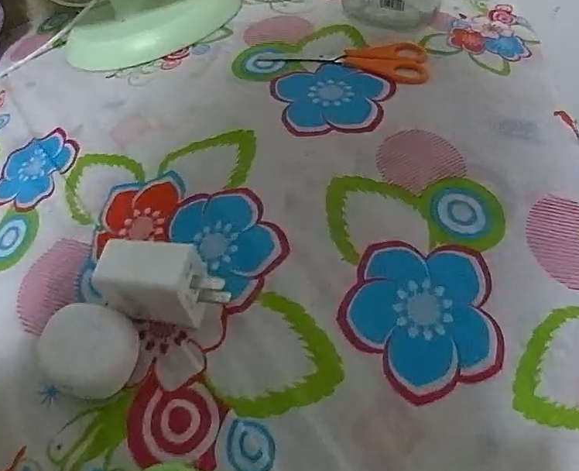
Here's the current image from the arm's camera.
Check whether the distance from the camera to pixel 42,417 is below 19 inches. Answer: yes
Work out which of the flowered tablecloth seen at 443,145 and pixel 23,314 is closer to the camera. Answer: pixel 23,314
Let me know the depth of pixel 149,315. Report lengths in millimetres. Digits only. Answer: 223
